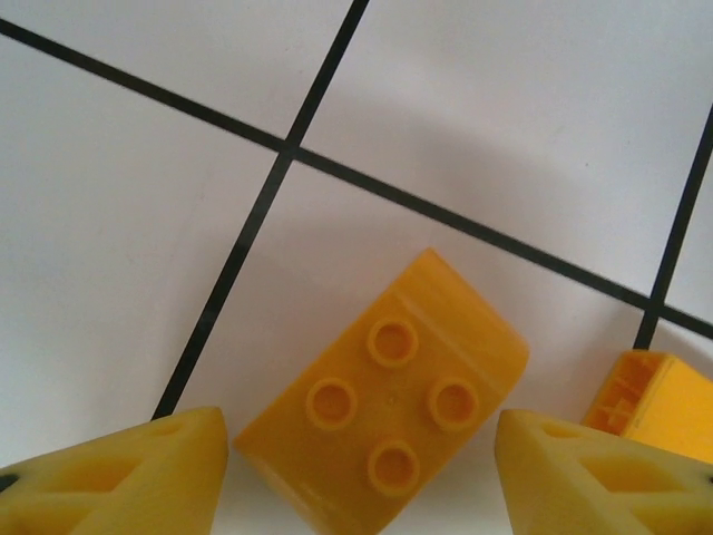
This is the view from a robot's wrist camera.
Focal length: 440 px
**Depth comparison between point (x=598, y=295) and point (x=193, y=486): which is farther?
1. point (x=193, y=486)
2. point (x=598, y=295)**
2.

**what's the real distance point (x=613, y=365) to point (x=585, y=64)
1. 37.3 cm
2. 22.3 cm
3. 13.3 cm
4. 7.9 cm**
4.

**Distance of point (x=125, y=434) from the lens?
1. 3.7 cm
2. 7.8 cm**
2.

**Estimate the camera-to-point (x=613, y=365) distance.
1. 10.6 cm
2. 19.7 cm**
1.

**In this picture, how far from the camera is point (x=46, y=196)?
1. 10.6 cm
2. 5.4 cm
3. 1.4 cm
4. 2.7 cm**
1.

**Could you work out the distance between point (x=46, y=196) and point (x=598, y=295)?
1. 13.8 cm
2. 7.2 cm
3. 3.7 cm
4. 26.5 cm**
1.

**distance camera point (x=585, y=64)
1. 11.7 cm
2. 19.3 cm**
1.

